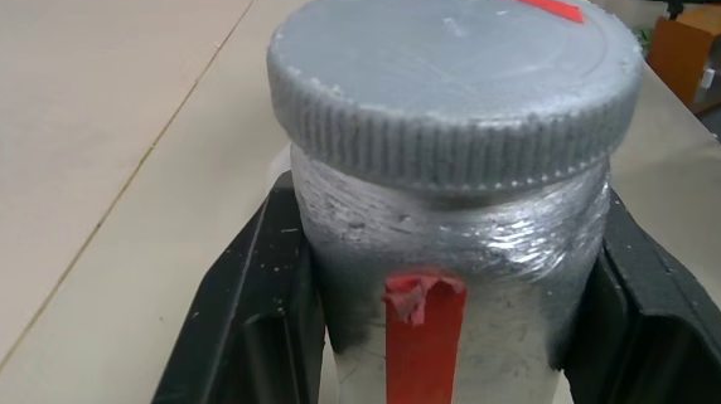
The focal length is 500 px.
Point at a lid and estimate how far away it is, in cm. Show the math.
Location: (421, 84)
Endpoints: (270, 84), (638, 84)
Size in pixels = 638 - 270 = 368 px
Actual size ~ 4.3 cm
Depth = focal length * actual size / size in pixels = 500 * 4.3 / 368 = 5.8 cm
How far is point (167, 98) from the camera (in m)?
0.365
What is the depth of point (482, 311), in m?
0.061
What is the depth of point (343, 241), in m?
0.061
